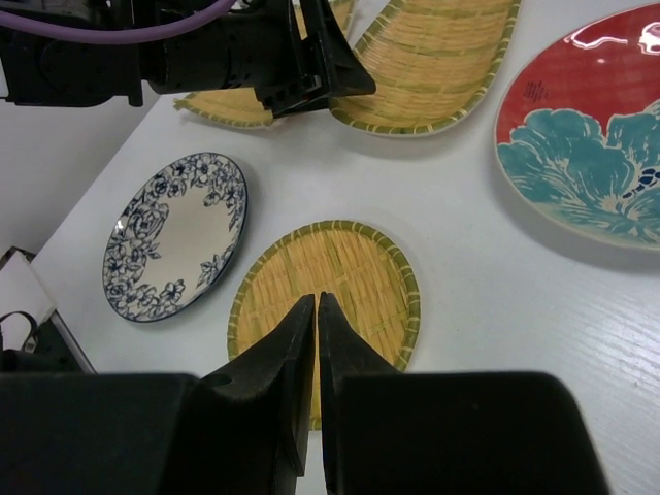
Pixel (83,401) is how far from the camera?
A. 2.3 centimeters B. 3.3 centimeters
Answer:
B
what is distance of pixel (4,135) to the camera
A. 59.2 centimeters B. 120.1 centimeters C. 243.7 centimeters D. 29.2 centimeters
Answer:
A
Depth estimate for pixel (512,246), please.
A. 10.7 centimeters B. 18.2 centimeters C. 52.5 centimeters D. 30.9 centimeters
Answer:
D
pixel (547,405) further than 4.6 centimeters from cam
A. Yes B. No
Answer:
B
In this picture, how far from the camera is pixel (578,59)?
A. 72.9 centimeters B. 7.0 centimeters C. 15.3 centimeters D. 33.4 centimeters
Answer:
D
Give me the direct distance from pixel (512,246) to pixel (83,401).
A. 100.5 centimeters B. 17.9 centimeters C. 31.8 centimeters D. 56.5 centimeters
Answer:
C
